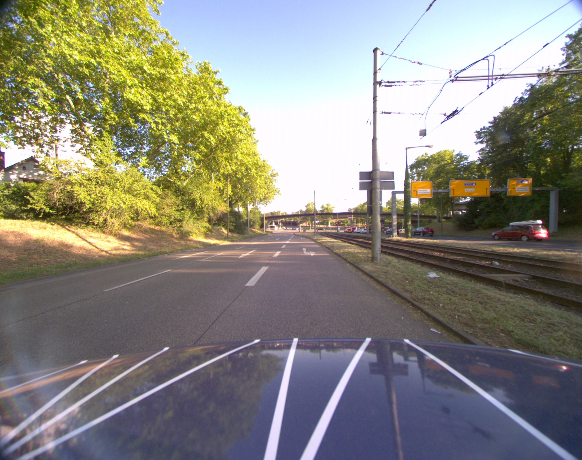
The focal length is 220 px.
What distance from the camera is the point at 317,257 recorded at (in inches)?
470

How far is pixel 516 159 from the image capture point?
3036 cm

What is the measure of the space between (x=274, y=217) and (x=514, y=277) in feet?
243

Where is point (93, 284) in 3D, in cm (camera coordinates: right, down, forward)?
(-668, 183, 744)

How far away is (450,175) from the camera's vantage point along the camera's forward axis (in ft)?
121

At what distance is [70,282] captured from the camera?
7.99 meters

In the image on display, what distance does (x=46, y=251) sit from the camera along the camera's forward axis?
1129 centimetres

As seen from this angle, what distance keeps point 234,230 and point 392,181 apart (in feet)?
124

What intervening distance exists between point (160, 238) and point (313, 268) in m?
18.0

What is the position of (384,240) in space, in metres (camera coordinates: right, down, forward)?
(10.92, 1.23, 24.77)

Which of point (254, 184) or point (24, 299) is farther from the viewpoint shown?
point (254, 184)

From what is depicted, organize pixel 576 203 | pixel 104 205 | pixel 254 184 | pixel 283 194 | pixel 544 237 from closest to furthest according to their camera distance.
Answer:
pixel 104 205, pixel 544 237, pixel 576 203, pixel 254 184, pixel 283 194

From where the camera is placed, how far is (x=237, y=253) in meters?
15.3

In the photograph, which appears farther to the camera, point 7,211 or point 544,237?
point 544,237

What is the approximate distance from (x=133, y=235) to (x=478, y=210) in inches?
1997

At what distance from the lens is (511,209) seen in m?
32.8

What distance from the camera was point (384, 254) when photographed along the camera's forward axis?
485 inches

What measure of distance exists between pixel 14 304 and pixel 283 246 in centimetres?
1530

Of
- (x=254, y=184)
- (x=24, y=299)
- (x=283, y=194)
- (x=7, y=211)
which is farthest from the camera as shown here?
(x=283, y=194)

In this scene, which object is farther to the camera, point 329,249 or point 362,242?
point 362,242

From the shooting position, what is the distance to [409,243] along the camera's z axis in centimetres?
1991

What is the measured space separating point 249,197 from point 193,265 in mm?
38362

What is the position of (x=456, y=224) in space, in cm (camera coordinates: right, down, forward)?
(3207, -104, 4084)
